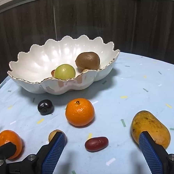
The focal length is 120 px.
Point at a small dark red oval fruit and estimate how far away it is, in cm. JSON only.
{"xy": [96, 143], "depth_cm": 15.4}
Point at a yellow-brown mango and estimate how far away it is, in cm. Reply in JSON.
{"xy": [150, 129], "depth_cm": 14.5}
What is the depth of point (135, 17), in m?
0.552
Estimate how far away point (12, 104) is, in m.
0.220
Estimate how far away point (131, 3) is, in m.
0.488
